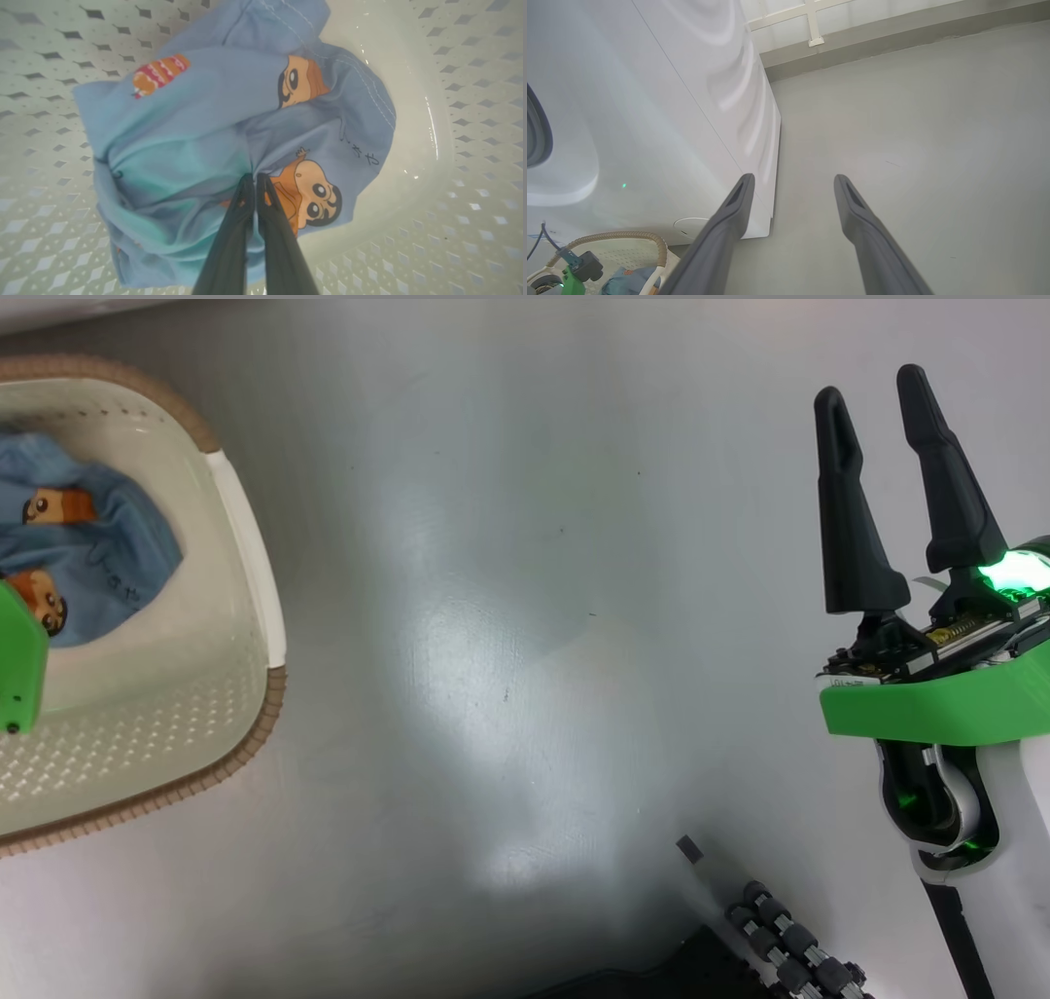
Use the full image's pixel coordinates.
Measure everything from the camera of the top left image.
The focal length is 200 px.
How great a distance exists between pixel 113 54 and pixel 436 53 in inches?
7.31

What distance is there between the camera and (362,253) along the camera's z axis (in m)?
0.153

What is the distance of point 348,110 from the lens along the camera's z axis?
0.419 ft

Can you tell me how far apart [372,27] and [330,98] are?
0.057m

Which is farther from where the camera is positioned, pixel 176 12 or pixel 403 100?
pixel 403 100

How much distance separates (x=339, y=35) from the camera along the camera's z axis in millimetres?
131

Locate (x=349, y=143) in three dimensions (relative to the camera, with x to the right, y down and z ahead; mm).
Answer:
(55, -9, 124)

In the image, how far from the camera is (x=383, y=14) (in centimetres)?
12.3

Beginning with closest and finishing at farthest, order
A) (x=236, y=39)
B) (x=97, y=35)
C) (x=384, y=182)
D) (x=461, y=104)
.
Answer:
(x=97, y=35)
(x=236, y=39)
(x=461, y=104)
(x=384, y=182)

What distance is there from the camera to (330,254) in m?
0.165

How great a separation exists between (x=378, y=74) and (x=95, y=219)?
217 millimetres

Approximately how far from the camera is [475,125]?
121mm

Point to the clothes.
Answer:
(196,122)

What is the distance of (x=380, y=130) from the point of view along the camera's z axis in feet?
0.428

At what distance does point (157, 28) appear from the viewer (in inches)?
3.77

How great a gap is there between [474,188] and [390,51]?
0.361 feet

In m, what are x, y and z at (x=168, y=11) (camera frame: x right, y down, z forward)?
(-0.043, -0.069, 0.091)
